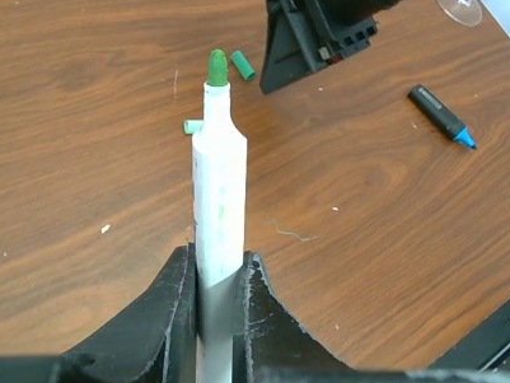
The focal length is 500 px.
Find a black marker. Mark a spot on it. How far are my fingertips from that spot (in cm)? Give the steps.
Where the fingertips would meet: at (219, 260), depth ~ 14.8 cm
Black marker: at (440, 116), depth ~ 56.4 cm
Ahead = object depth - fingertip depth = 56.4 - 14.8 = 41.6 cm
Right of the fingertips ~ 22.9 cm
Down from the fingertips ~ -9.5 cm
Distance = sqrt(ahead**2 + right**2 + down**2) = sqrt(41.6**2 + 22.9**2 + (-9.5)**2) = 48.4 cm
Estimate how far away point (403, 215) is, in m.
0.500
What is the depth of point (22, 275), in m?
0.352
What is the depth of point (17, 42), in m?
0.432
